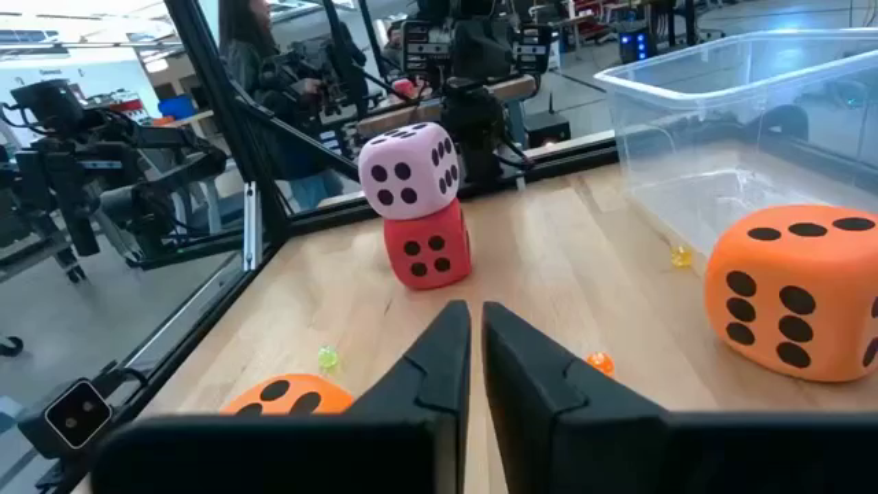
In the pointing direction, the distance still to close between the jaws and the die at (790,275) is 12.2 centimeters.
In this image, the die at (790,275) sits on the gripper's right.
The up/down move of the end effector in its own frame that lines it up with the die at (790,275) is 4.3 centimeters down.
